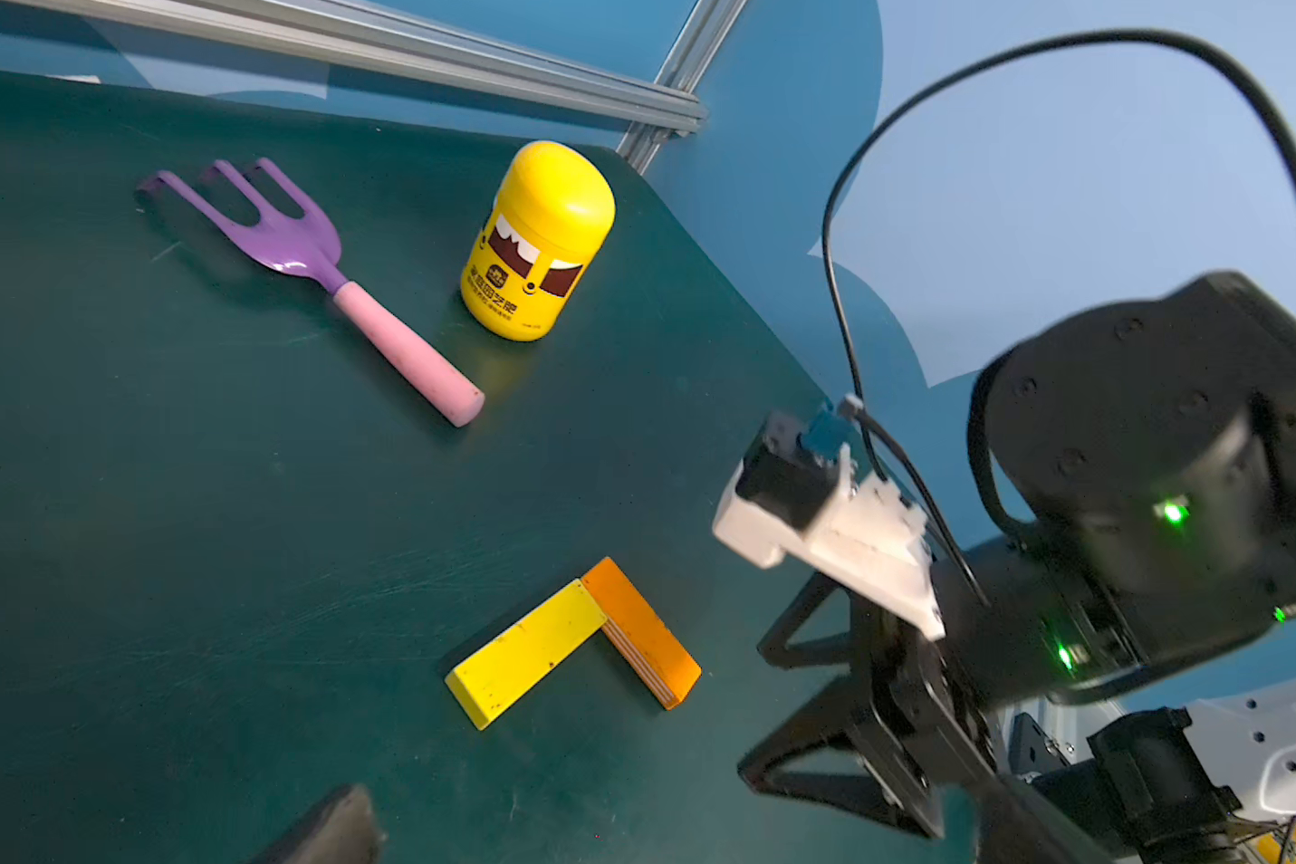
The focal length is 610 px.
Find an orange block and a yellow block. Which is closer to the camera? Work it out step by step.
Orange block: pixel (635, 626), depth ≈ 33.9 cm
Yellow block: pixel (502, 671), depth ≈ 28.3 cm
Depths: 28.3 < 33.9
Answer: yellow block
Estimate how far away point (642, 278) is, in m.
0.583
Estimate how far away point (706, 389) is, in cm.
54.2
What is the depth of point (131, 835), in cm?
19.7
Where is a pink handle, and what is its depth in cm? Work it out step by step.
Pixel: (442, 384)
Edges: (340, 290), (475, 415)
Span in the image = √((475 − 340)² + (415 − 290)²) = 184 px
Real span ≈ 10.0 cm
Depth = focal length × real span ÷ span in the image = 610 × 10.0 ÷ 184 = 33.2 cm
